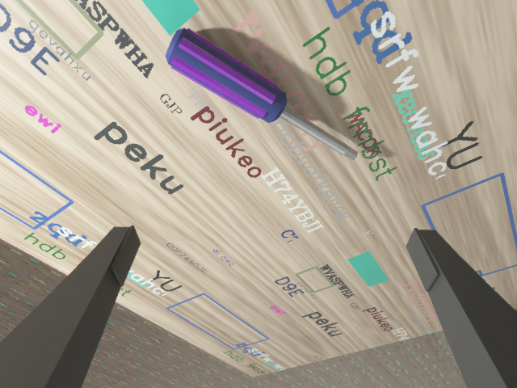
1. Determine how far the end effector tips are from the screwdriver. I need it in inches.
4.5
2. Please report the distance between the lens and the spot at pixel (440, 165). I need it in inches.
9.9
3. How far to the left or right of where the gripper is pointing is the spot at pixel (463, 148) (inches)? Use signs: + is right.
6.1
